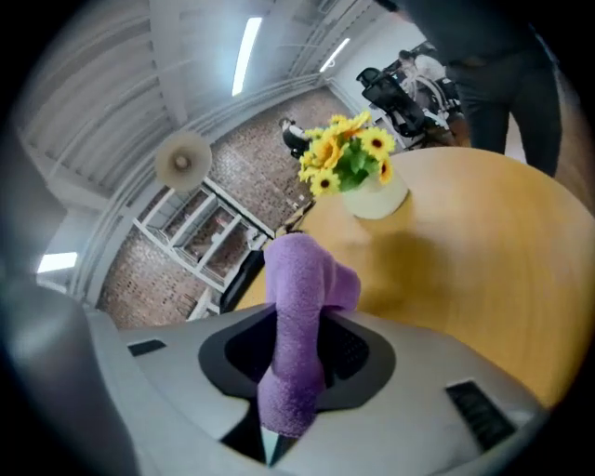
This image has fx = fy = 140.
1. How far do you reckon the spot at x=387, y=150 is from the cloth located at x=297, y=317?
7.2 in
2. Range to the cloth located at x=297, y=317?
3.4 in
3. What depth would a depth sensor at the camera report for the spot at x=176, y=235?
51.8 in
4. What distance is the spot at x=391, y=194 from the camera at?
7.8 in
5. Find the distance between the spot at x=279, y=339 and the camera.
3.2 in
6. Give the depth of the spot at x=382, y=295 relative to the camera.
5.7 in
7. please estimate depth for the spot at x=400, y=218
7.5 in
